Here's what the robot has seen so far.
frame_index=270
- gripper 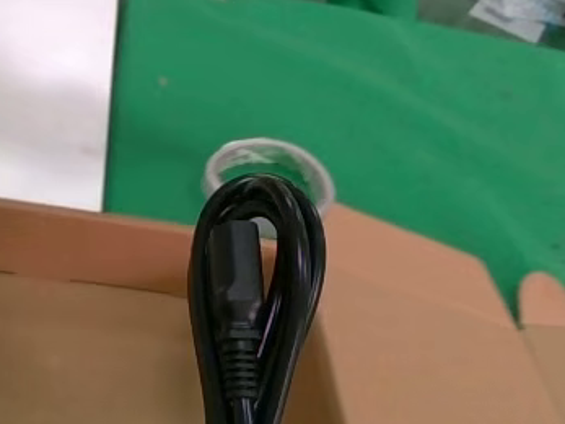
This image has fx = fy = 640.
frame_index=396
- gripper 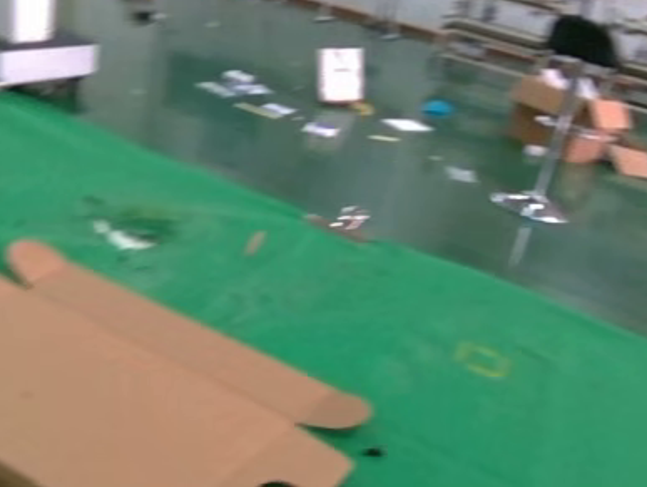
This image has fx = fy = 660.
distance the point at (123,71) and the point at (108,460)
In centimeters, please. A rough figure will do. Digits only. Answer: 395
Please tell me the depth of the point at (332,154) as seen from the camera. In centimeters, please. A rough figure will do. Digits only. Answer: 343
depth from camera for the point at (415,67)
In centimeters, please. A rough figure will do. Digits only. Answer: 548
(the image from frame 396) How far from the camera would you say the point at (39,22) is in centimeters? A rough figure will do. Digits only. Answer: 295
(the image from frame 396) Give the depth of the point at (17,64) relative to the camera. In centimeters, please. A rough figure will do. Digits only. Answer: 292
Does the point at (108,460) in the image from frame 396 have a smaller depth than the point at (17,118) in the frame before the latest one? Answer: Yes.
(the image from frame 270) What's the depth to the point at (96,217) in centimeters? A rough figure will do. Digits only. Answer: 32
